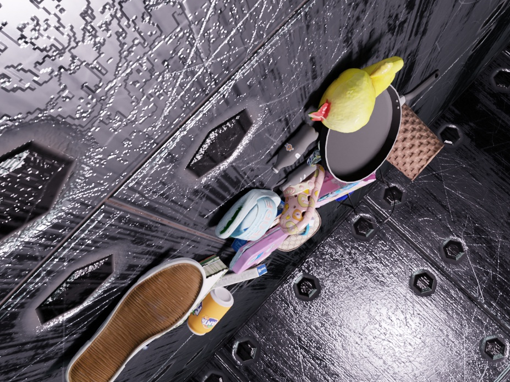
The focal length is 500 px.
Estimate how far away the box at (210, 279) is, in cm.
113.9
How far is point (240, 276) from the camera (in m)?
1.307
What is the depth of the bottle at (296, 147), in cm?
94.7
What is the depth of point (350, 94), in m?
0.865
